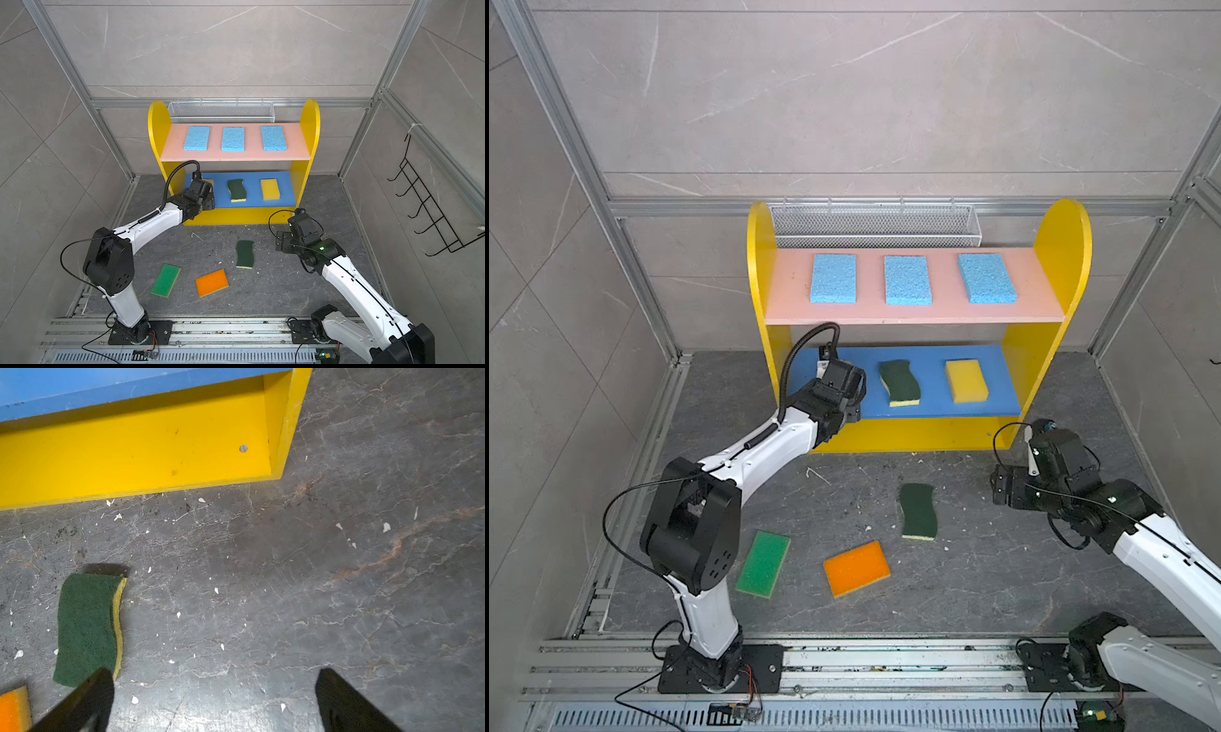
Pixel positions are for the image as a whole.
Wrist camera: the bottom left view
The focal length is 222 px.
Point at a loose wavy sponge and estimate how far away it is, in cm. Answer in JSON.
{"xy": [86, 626], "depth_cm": 24.2}
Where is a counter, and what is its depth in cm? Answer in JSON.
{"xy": [392, 593], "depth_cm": 22.7}
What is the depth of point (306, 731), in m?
0.216
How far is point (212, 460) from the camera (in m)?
0.272
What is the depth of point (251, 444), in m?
0.268
